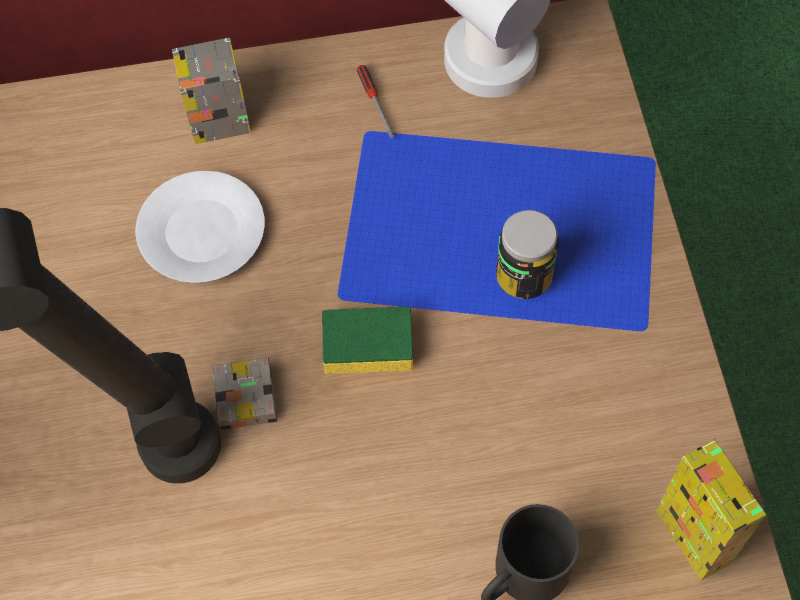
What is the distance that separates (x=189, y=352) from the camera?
5.327 ft

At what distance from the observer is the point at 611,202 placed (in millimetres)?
1708

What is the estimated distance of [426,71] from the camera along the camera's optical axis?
1.809 meters

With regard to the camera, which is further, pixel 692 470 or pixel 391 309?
pixel 391 309

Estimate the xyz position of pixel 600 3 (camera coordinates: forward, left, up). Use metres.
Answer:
(1.857, -0.281, 0.415)

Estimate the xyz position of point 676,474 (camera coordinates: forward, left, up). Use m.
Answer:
(1.403, -0.292, -0.185)

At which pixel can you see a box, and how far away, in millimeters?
[709, 509], 1358 millimeters

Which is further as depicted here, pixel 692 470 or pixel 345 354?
pixel 345 354

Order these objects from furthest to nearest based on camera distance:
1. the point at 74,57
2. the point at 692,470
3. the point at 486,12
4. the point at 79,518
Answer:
the point at 74,57 → the point at 486,12 → the point at 79,518 → the point at 692,470

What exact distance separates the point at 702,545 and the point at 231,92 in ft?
2.611

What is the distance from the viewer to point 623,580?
1.485 m

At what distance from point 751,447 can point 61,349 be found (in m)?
1.545

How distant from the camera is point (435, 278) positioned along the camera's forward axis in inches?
65.47

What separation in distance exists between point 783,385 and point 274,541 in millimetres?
1293

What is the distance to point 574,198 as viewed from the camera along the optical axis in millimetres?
1712

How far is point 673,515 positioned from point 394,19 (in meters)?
1.008

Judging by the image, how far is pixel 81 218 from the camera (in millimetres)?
1713

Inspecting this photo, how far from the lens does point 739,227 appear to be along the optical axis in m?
2.629
